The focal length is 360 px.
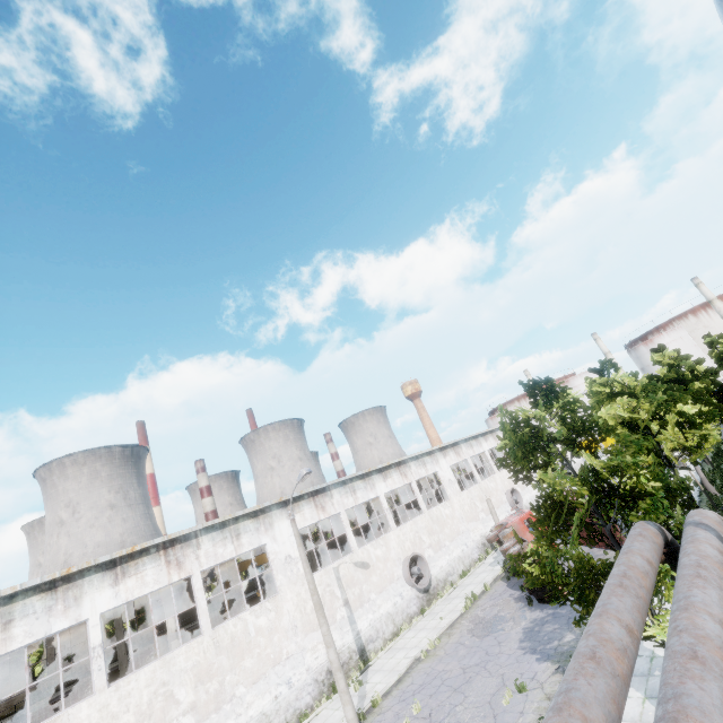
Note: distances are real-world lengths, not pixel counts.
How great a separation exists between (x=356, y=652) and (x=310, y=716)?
4097 mm

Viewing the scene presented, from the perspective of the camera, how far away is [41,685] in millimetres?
24500

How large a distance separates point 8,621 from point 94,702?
4.39 m

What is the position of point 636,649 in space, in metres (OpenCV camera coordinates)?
(3.57, 3.73, 4.69)

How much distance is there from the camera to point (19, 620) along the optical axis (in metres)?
13.5

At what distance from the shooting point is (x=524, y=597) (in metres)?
20.5

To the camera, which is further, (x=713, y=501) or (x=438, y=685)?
(x=713, y=501)

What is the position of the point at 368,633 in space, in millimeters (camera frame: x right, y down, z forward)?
(439, 16229, 21594)

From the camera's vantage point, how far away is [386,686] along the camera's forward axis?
1694 centimetres

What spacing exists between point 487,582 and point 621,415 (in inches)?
568

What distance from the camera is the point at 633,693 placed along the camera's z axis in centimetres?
1092

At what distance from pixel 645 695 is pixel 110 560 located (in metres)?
20.2

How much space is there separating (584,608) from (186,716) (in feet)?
54.3

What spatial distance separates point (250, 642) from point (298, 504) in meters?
7.20

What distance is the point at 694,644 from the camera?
12.6 ft

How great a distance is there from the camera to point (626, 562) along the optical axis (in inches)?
248

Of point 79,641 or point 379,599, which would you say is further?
point 79,641

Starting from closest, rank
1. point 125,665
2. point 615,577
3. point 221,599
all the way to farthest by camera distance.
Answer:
1. point 615,577
2. point 125,665
3. point 221,599

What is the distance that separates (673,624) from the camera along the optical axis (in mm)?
4273

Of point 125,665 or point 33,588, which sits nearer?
point 33,588

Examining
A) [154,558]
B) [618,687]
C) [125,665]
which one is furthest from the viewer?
[125,665]

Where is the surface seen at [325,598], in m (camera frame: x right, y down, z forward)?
(-2.07, 13.78, 21.05)

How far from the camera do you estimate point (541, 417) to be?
9805 millimetres
